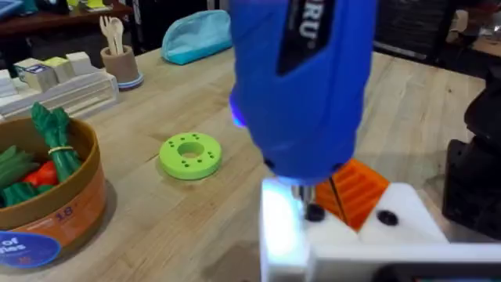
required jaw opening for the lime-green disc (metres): 0.08
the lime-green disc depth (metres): 0.43
